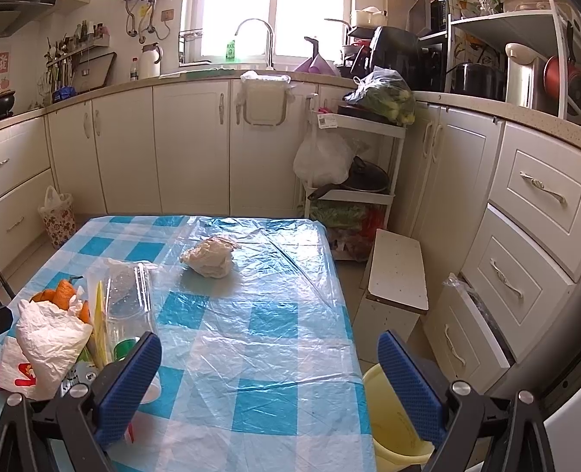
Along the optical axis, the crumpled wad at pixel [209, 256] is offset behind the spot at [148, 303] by 114 mm.
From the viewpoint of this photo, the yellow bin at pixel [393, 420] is 490 mm away.
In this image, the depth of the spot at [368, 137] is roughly 1053 mm.
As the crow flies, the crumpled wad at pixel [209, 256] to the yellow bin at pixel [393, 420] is 567 mm.
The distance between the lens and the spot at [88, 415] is 46 mm.
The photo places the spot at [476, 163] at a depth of 582 mm.
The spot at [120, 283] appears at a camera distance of 241 mm.
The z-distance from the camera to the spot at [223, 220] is 490 mm.
